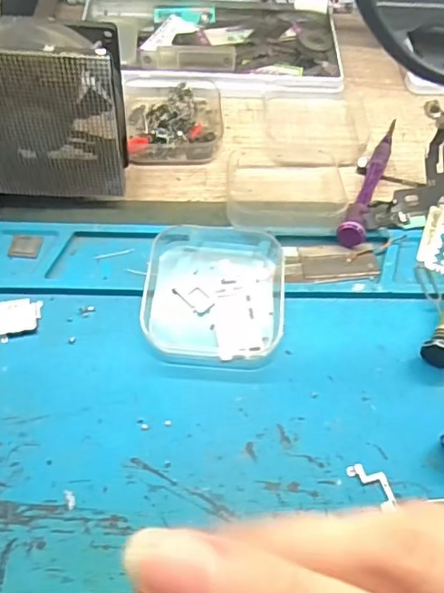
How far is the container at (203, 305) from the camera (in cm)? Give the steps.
Edges: (141, 298), (285, 297)
Actual size parallel to the image plane ≈ 6.8 cm
Size in pixels = √((285 - 141)² + (298 - 297)²) = 144 px
Focal length ≈ 530 px
Distance from the camera = focal length · actual size / size in pixels = 530 · 6.8 / 144 = 25.0 cm
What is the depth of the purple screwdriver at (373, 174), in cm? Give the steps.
Edges: (391, 121), (354, 248)
Actual size parallel to the image plane ≈ 7.4 cm
Size in pixels = √((391 - 354)² + (248 - 121)²) = 132 px
Distance from the camera = focal length · actual size / size in pixels = 530 · 7.4 / 132 = 29.7 cm
